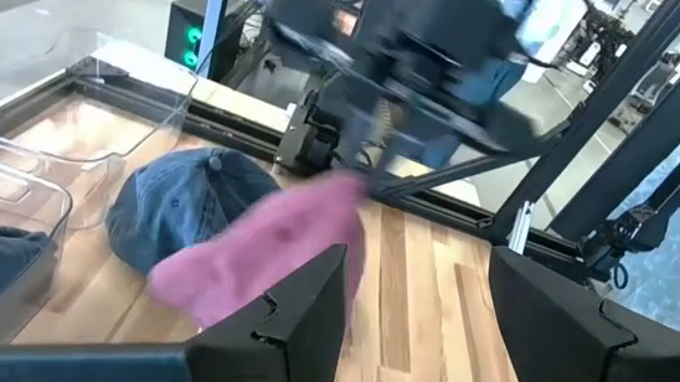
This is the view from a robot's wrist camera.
In the photo, the blue hat at (x=189, y=192) is found to the left of the gripper.
The separation between the fingertips and the cloth at (x=19, y=244) measures 38 centimeters.
In the gripper's forward direction, the gap from the tips to the blue hat at (x=189, y=192) measures 29 centimeters.
